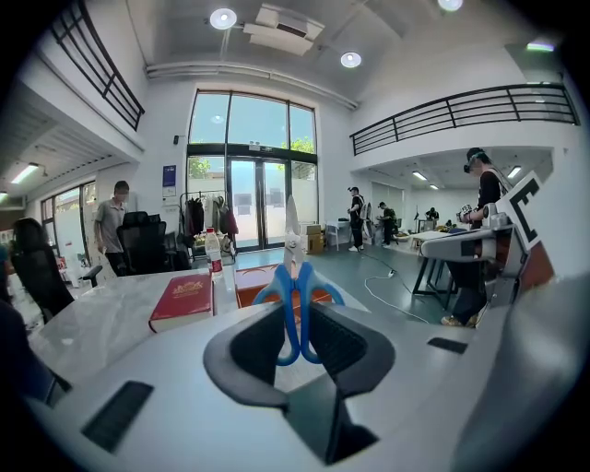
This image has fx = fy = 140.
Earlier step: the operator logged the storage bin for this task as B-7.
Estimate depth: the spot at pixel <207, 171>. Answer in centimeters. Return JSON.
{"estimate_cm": 274}
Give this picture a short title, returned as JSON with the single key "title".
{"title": "Gripper Holding Scissors in a Busy Workspace"}
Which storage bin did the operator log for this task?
The operator logged storage bin B-7.
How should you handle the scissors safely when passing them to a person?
Keep blades closed, offer handles first.
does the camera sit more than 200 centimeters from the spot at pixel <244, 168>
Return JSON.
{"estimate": true}
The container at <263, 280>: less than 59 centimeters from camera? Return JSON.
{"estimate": true}
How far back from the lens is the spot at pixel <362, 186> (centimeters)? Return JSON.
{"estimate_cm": 439}
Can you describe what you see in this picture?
Blue-handled scissors are at your gripper in front of a table with a red book and a bottle, in a bright, high-ceilinged room where several people are standing or working.
